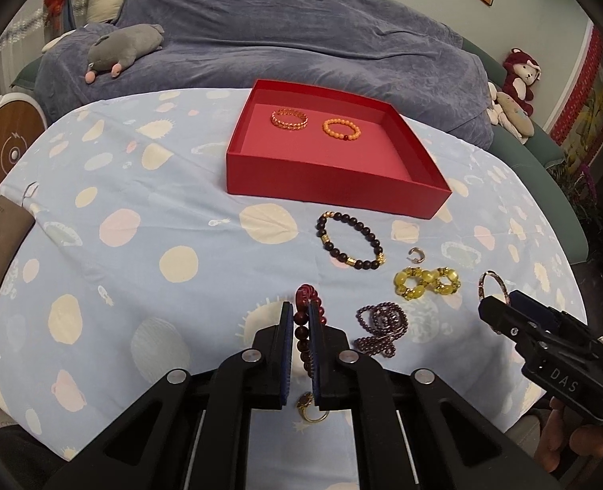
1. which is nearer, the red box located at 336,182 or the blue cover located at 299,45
The red box
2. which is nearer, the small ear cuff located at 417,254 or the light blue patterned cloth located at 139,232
The light blue patterned cloth
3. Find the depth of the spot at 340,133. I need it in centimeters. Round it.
Roughly 35 centimeters
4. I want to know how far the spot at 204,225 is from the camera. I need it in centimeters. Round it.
Roughly 20 centimeters
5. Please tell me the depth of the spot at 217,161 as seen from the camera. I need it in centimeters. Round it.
Roughly 26 centimeters
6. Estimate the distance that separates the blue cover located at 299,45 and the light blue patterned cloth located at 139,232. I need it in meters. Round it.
Roughly 1.17 meters
